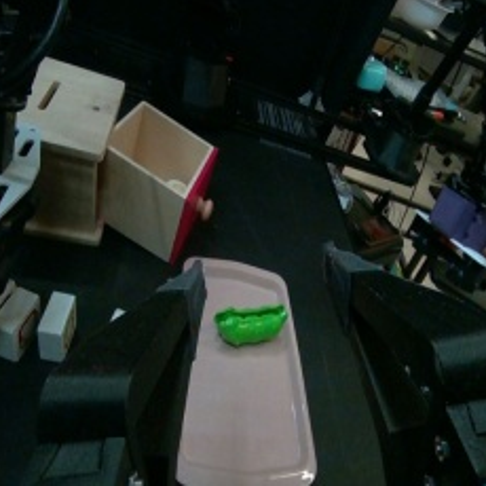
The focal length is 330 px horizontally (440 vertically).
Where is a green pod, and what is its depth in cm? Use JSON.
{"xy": [252, 324], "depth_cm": 39.1}
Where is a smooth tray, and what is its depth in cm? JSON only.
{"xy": [244, 400], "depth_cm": 36.3}
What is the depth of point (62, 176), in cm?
37.7
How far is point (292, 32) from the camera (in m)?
0.814
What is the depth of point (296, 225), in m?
0.589
